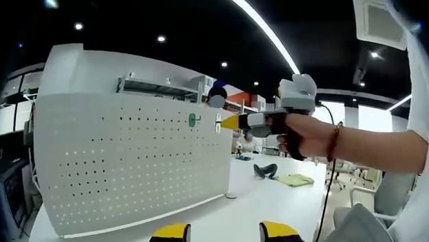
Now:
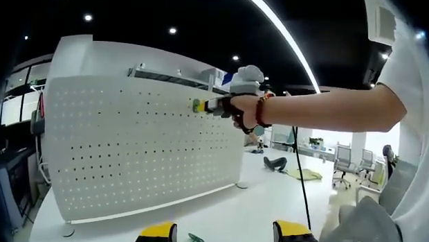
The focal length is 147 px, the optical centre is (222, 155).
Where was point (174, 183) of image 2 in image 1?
[162, 196]
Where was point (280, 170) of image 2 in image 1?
[271, 177]
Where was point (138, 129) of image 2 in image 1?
[123, 144]
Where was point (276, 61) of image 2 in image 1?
[265, 66]
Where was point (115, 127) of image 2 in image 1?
[100, 143]
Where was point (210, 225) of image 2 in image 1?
[199, 237]
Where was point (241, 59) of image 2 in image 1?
[230, 65]
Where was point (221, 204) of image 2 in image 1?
[211, 215]
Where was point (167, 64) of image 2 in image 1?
[156, 73]
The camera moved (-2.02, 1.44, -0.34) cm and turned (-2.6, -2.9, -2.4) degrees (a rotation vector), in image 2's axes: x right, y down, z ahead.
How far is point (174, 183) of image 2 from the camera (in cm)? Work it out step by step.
In image 1: (162, 196)
Lens distortion: too large to triangulate
Depth by eye ≈ 43.7 cm
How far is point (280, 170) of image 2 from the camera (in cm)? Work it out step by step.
In image 1: (271, 177)
Lens distortion: small
Corrected for the turn = (271, 177) rotated by (2.6, 2.9, 2.4) degrees = (278, 173)
Shift in y = 173 − 170 = 3 px, too small to triangulate
Depth by eye ≈ 94.6 cm
